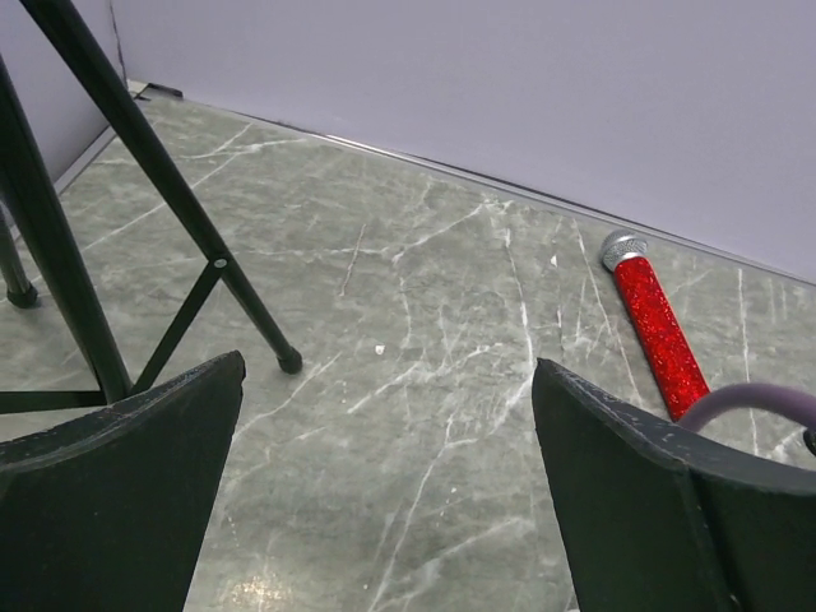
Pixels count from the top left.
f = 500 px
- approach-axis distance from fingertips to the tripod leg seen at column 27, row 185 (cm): 8
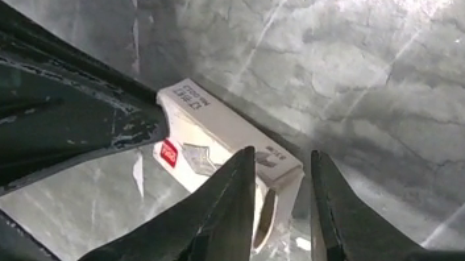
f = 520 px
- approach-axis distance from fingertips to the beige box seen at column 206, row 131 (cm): 2
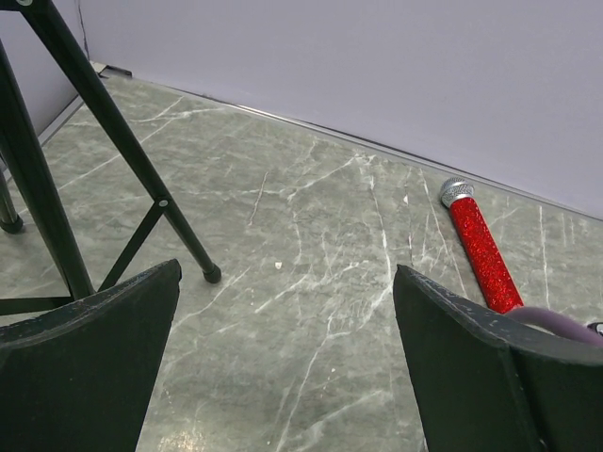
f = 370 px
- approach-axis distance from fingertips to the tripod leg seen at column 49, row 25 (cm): 8
